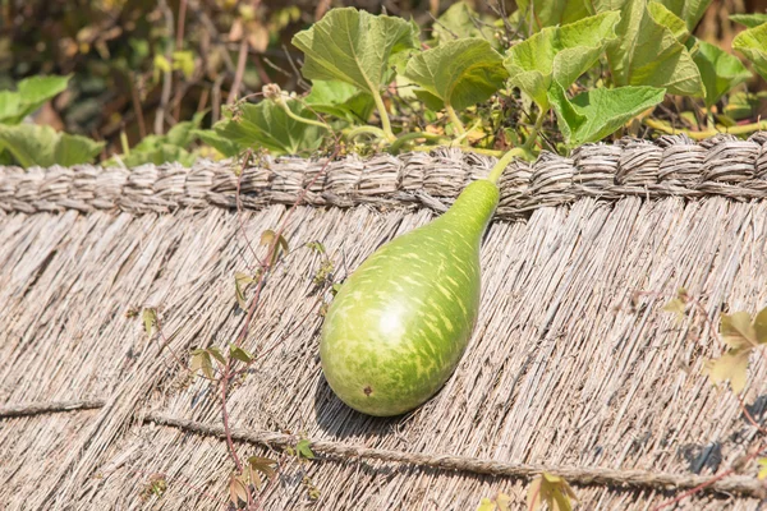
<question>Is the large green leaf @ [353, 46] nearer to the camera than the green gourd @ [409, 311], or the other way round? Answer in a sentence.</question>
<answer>In the depth comparison of the green gourd @ [409, 311] and the large green leaf @ [353, 46], the closer one is the green gourd.</answer>
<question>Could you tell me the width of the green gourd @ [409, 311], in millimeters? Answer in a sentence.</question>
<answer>Edge to edge, the green gourd @ [409, 311] spans 158 mm.</answer>
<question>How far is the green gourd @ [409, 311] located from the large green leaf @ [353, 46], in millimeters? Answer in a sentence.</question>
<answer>The estimated distance from the large green leaf @ [353, 46] to the green gourd @ [409, 311] is 497 mm.</answer>
